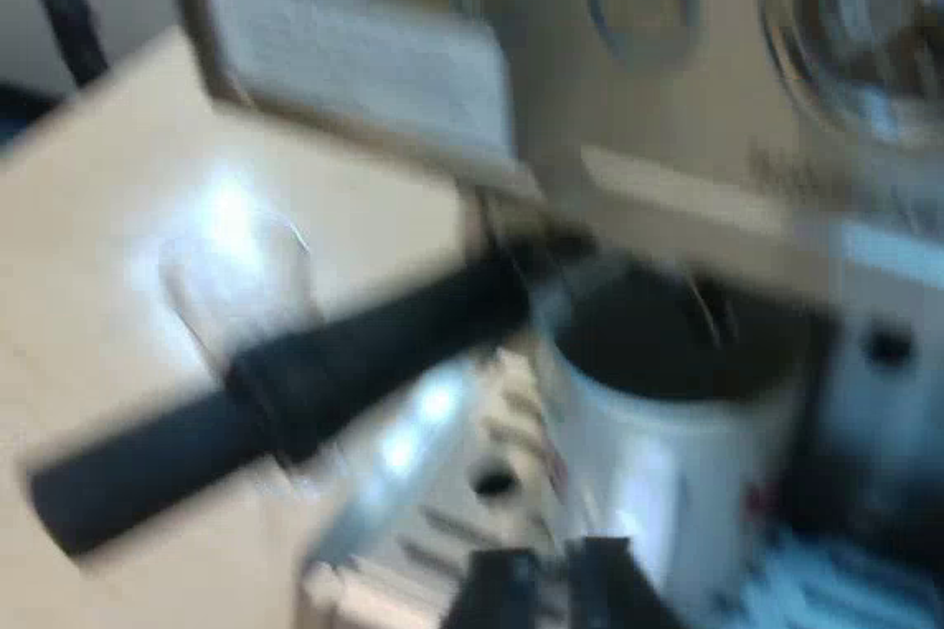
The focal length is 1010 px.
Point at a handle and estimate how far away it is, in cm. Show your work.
Pixel: (294, 390)
Edges: (37, 508), (527, 294)
Span in pixels = sqrt((527 - 37)**2 + (508 - 294)**2) = 535 px
Real span ~ 11.4 cm
Depth = focal length * real span / span in pixels = 1010 * 11.4 / 535 = 21.5 cm
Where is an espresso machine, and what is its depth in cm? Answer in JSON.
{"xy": [822, 142], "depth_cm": 17.2}
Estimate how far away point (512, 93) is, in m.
0.194
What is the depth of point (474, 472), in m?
0.381
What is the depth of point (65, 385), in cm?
48.6
